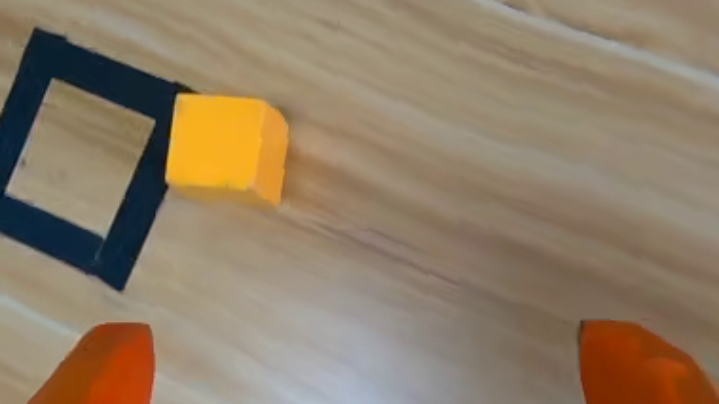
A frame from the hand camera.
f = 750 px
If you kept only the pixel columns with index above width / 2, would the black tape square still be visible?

No.

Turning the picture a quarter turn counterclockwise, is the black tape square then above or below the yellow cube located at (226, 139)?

Below.

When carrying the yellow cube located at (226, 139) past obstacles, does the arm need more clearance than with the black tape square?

No.

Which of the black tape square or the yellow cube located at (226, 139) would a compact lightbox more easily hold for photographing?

The yellow cube.

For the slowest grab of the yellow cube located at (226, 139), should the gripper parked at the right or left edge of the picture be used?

Right.

